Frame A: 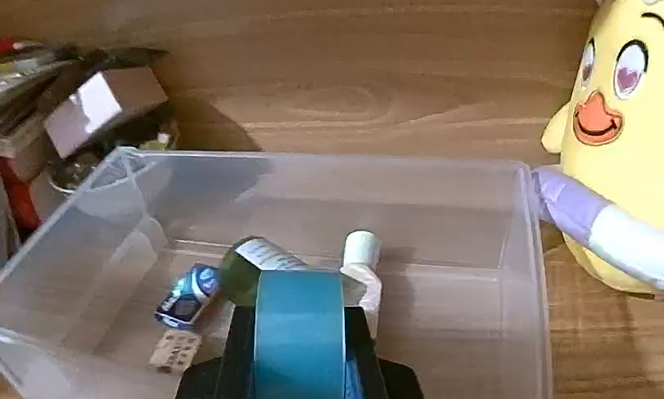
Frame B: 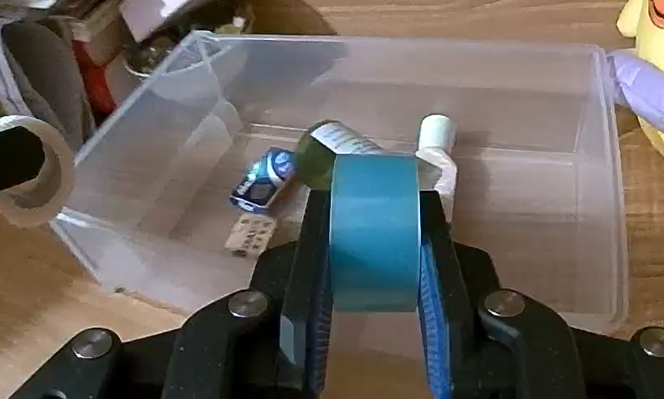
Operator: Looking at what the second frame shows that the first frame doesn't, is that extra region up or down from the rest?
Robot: Down.
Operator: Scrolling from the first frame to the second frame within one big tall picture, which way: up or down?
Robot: Down.
